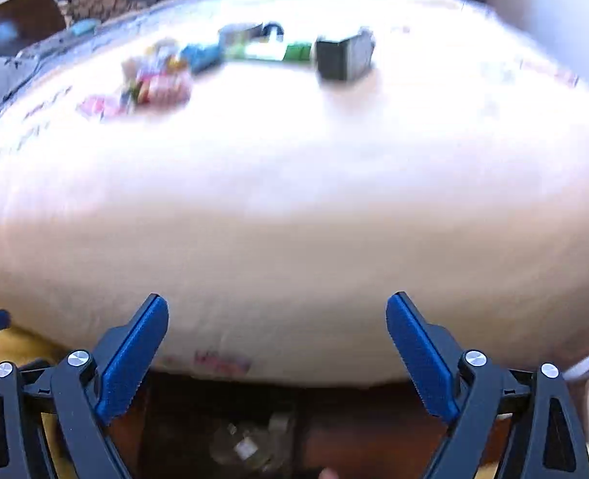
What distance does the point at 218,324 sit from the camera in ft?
0.56

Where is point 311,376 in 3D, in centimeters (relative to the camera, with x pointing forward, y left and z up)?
(23.3, -1.5, -11.6)

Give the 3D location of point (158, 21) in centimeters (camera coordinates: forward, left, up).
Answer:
(62.1, 38.5, 62.4)

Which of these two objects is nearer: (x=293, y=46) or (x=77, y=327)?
(x=77, y=327)

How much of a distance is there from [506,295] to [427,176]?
0.279 ft

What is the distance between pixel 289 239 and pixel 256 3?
695 mm

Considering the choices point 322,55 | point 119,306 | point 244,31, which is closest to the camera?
point 119,306

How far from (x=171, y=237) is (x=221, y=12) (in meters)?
0.62

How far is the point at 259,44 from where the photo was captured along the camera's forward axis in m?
0.29

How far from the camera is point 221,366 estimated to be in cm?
22.9

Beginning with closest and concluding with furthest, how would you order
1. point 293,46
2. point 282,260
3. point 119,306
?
point 282,260
point 119,306
point 293,46

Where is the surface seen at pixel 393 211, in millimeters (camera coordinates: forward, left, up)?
(143, -49, 13)

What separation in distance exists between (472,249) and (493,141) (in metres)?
0.08

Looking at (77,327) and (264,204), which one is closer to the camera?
(264,204)

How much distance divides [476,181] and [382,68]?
6.08 inches

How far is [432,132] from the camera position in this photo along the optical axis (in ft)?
0.55

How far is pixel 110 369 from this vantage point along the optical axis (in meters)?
0.07

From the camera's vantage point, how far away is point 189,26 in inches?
18.51

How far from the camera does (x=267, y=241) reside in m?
0.15

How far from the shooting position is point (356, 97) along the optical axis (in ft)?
0.65

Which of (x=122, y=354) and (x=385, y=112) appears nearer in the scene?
(x=122, y=354)

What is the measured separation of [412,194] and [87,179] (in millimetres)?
217

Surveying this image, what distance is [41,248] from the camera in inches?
6.64
